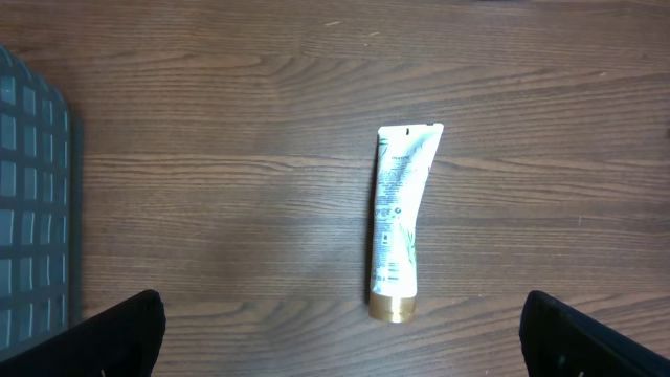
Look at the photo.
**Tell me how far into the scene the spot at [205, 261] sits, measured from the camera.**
About 14.7 in from the camera.

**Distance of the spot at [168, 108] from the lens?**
Close to 15.4 in.

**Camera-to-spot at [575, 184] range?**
Maybe 16.4 in.

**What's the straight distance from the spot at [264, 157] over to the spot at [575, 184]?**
Roughly 15.0 in in a straight line.

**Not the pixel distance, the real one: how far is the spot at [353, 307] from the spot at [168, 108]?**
12.2 in or so.

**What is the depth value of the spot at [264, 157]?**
Its depth is about 15.5 in.

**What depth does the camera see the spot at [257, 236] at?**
The camera is 15.0 in from the spot at [257, 236].

